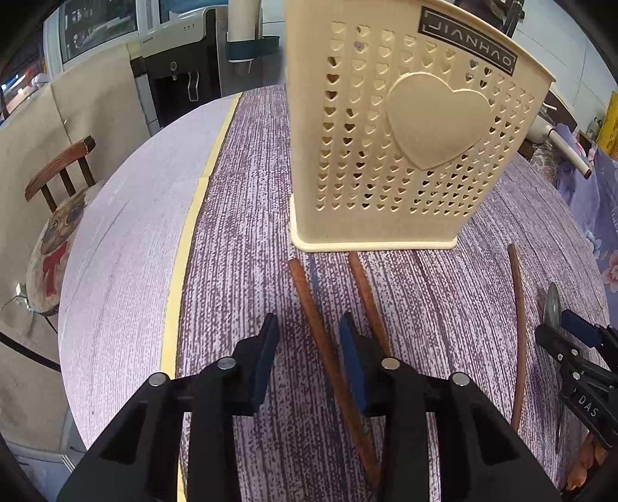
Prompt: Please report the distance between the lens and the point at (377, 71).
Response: Maybe 0.063 m.

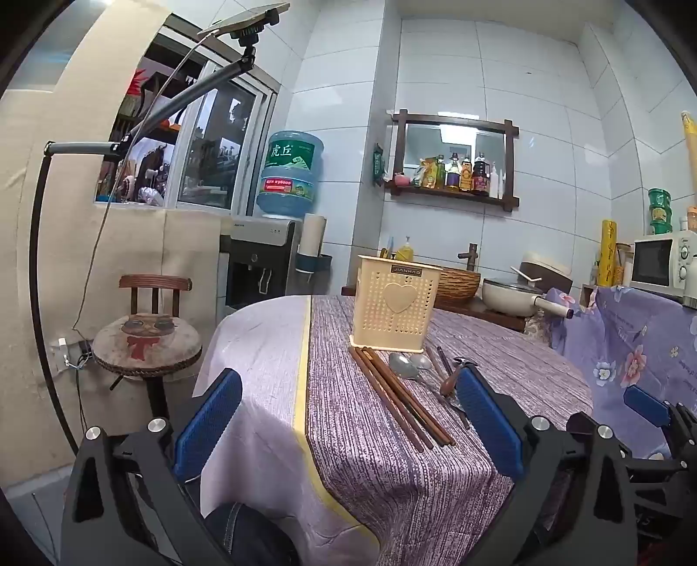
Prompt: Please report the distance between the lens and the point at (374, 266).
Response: Maybe 0.424 m.

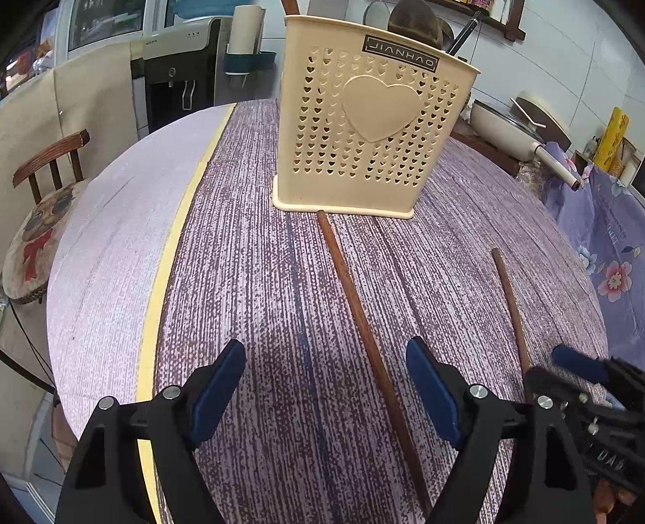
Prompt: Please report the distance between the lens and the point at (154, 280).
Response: Maybe 0.142 m.

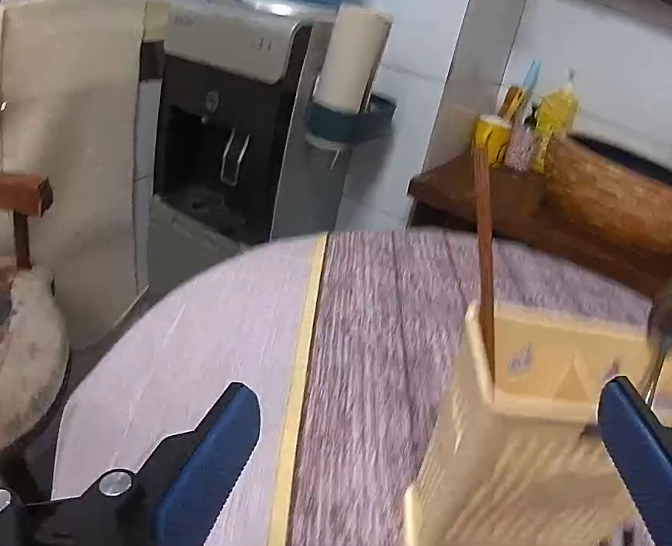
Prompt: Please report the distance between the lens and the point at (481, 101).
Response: Maybe 1.037 m.

